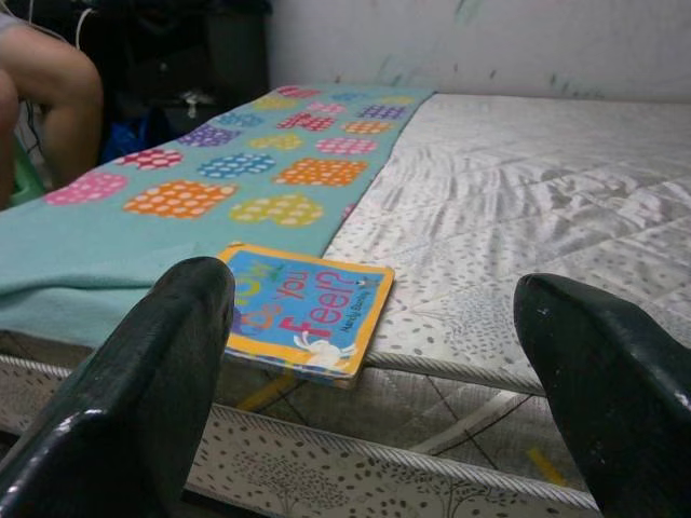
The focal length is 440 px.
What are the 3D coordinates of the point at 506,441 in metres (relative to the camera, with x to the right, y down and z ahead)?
(0.113, 0.132, 0.318)

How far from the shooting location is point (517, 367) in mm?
340

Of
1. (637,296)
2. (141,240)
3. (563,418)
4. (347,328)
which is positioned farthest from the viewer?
(141,240)

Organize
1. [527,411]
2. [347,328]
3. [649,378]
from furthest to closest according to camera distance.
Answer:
[347,328] > [527,411] > [649,378]

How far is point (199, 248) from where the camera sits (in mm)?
505

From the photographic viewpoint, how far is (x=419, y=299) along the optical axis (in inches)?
16.54

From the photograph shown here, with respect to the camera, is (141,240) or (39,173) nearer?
(141,240)

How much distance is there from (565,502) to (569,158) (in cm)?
67.6

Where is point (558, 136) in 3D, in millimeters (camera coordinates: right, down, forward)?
(455, -275, 958)

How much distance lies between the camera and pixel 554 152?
0.847 meters

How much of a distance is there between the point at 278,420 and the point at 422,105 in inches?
44.19

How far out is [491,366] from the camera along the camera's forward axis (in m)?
0.341

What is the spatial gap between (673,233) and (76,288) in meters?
0.680

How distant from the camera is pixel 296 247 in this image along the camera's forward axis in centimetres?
51.0

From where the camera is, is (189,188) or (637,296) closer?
(637,296)

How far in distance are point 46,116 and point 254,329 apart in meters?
0.912

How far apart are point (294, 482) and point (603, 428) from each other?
383 millimetres

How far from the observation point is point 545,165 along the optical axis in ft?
2.561

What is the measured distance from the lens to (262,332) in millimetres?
355

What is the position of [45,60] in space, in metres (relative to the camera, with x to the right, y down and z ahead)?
(-0.621, -0.408, 0.878)

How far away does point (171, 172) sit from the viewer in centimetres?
75.4

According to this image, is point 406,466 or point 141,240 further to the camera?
point 141,240

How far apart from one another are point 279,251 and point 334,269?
0.072 metres
